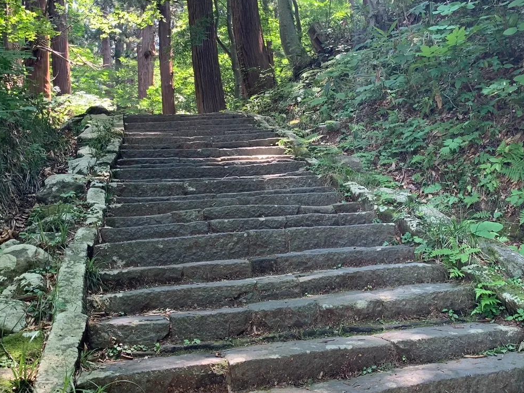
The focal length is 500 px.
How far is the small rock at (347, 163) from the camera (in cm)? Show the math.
Edges: (335, 157), (362, 166)
True size ≈ 36.7 cm
Size in pixels = √((362 − 335)² + (166 − 157)²) = 28 px
Distance from the camera = focal length × true size ÷ size in pixels = 500 × 36.7 ÷ 28 = 655.4 cm
